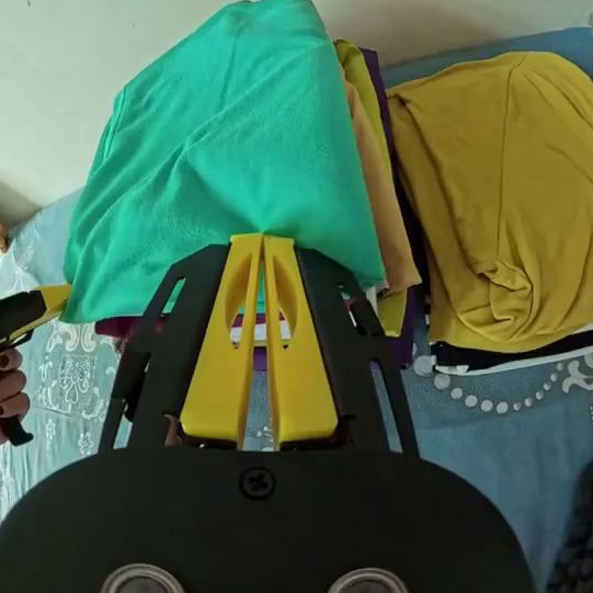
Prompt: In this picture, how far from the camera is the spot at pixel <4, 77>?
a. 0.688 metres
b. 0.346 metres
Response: b.

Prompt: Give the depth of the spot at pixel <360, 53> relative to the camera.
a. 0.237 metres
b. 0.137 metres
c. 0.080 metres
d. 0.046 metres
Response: a.

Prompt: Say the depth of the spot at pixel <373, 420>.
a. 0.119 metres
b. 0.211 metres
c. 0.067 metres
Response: c.

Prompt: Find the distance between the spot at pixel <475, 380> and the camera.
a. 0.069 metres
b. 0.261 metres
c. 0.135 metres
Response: b.

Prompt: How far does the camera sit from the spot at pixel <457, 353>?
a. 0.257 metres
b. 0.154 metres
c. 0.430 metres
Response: a.

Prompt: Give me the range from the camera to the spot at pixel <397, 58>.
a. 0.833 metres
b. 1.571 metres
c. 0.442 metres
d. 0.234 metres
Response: c.

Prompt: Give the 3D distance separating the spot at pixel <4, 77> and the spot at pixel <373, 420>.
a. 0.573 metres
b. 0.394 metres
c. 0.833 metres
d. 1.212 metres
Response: c.

